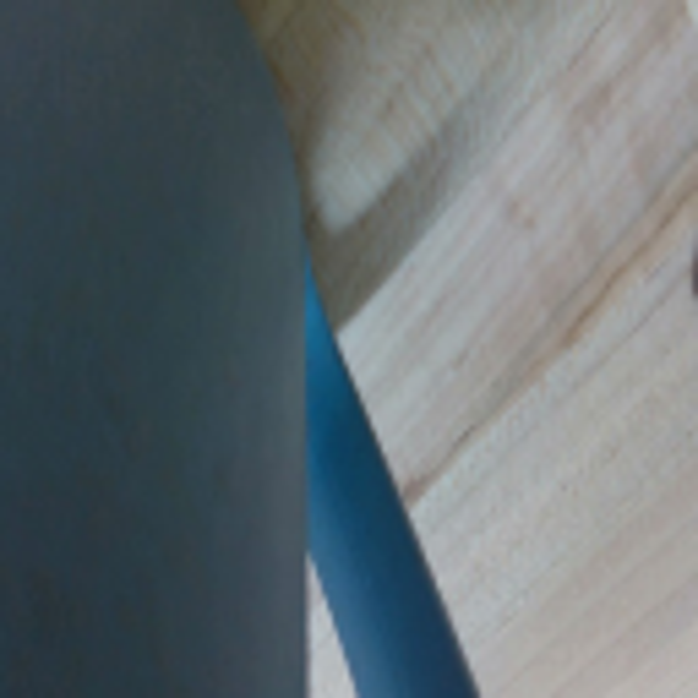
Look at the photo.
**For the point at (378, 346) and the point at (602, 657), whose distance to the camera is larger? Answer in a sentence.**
Measured from the camera, the farther of the point at (378, 346) and the point at (602, 657) is the point at (602, 657).

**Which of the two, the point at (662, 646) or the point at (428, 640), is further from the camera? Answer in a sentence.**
Of the point at (662, 646) and the point at (428, 640), the more remote from the camera is the point at (662, 646).

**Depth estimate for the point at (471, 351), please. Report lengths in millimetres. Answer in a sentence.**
From the viewpoint of this photo, the point at (471, 351) is 120 mm away.

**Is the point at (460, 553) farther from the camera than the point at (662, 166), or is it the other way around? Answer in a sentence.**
As for the point at (460, 553) and the point at (662, 166), the farther away is the point at (460, 553).

